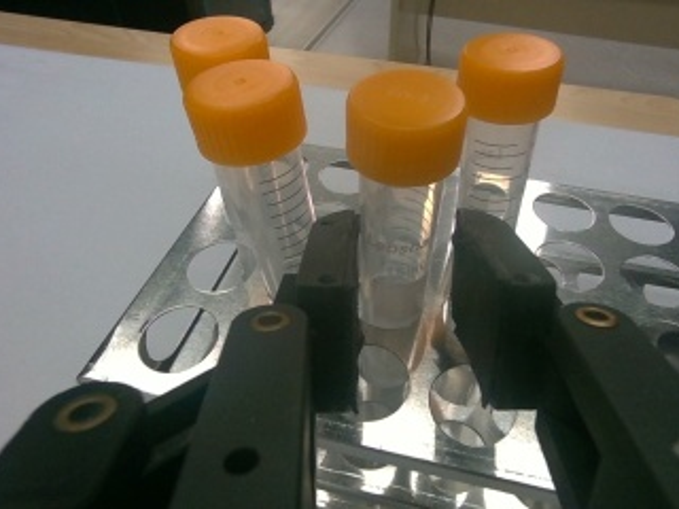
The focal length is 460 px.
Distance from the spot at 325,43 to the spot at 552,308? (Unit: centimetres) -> Straight line: 214.2 centimetres.
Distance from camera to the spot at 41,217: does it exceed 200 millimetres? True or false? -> True
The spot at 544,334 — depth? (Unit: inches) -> I'd say 2.8 inches.
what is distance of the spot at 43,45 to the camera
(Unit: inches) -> I'd say 17.7 inches.
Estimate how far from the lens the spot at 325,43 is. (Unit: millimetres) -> It's roughly 2002 millimetres from the lens.
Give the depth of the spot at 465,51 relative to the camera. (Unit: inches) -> About 3.6 inches.
